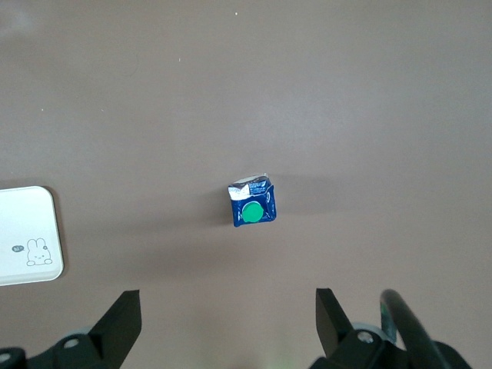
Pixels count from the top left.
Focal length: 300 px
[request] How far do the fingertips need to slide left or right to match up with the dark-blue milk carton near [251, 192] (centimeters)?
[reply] From here, 2.0 cm to the right.
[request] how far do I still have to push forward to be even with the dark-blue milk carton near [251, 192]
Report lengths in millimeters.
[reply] Approximately 311 mm.
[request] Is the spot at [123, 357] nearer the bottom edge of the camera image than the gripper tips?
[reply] Yes.
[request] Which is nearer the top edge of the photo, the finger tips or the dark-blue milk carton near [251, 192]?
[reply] The dark-blue milk carton near [251, 192] is nearer the top of the photo than the finger tips.
